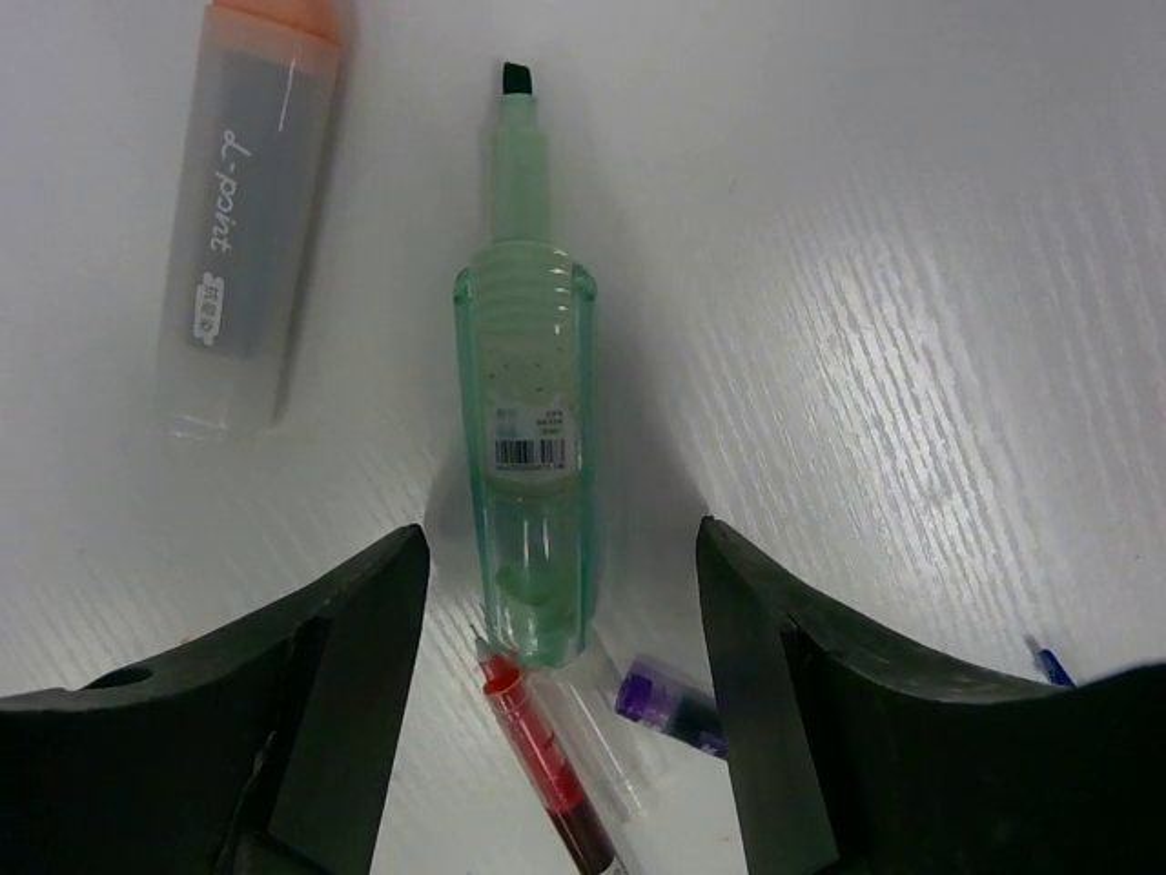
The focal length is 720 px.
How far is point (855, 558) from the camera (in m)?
0.15
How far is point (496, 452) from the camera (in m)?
0.14
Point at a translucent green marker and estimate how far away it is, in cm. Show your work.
Location: (523, 299)
Opposite edges: (524, 68), (524, 664)
Size in pixels = 664 − 68 = 596 px
Actual size ≈ 11.7 cm
Distance = focal length × actual size / size in pixels = 720 × 11.7 / 596 = 14.1 cm
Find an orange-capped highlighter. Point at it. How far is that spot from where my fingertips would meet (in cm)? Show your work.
Where the fingertips would meet: pixel (561, 536), depth ≈ 14.9 cm
Orange-capped highlighter: pixel (268, 53), depth ≈ 12.8 cm
Ahead = object depth − fingertip depth = 12.8 − 14.9 = -2.1 cm
Right of the fingertips ≈ -5.2 cm
Down from the fingertips ≈ -8.9 cm
Distance = √(ahead² + right² + down²) = √((-2.1)² + (-5.2)² + (-8.9)²) = 10.5 cm
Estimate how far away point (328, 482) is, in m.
0.15
